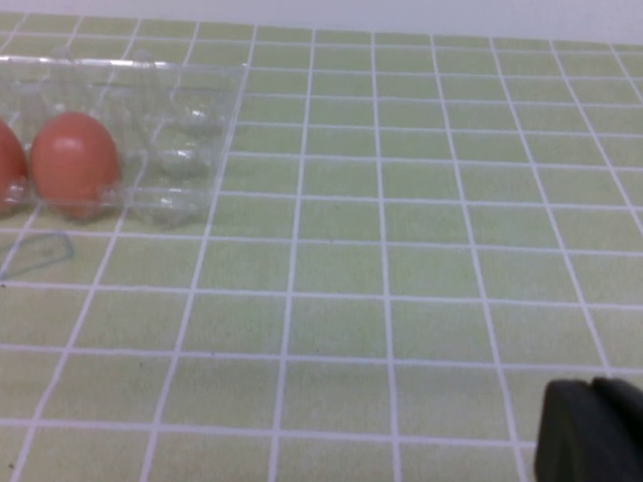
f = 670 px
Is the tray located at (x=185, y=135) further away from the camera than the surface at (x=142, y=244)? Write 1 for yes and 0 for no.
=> 1
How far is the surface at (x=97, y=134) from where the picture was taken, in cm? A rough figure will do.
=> approximately 35 centimetres
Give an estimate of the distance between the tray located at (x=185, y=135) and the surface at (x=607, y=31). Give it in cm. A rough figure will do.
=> approximately 36 centimetres
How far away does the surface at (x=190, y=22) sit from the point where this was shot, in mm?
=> approximately 542 millimetres
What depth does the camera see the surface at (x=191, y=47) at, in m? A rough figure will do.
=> approximately 0.51 metres
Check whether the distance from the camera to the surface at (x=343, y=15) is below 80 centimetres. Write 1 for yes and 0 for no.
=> 1
